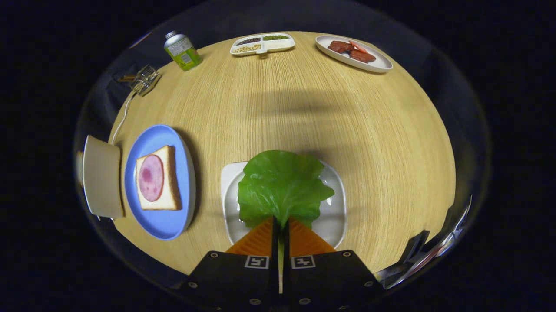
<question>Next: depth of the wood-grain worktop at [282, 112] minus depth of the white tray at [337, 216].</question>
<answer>About 1.5 in further away.</answer>
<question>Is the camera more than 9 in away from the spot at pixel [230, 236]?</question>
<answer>Nope.</answer>
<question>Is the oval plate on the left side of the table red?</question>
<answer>No, it's blue.</answer>
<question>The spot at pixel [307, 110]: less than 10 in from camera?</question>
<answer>Yep.</answer>
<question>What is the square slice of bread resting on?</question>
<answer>A blue oval plate.</answer>
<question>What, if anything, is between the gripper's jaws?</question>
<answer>The gripper is holding a green lettuce leaf.</answer>
